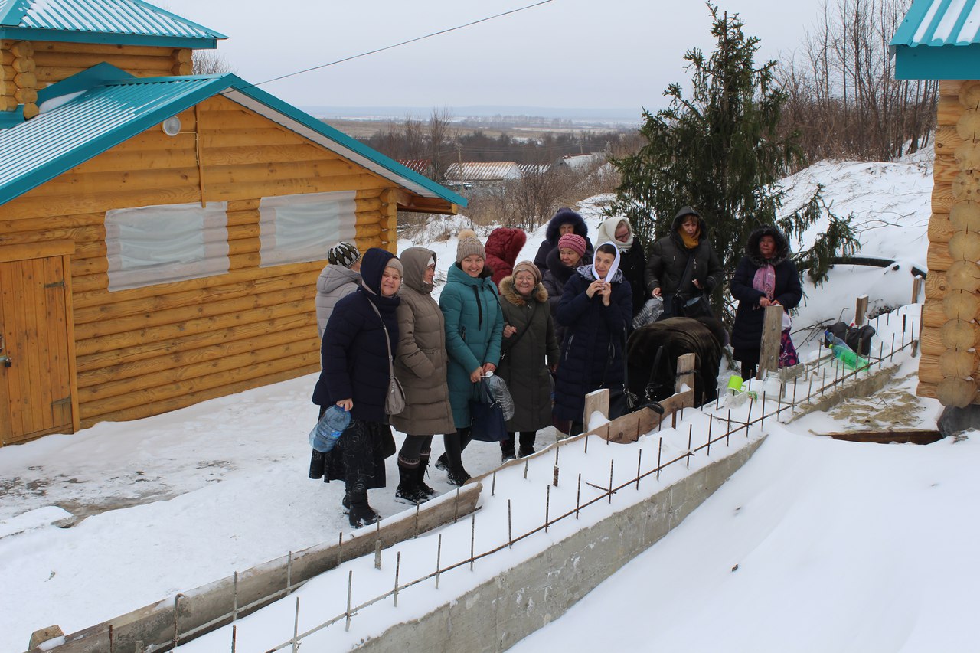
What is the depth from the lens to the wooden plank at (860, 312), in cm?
884.4
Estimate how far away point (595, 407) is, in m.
5.80
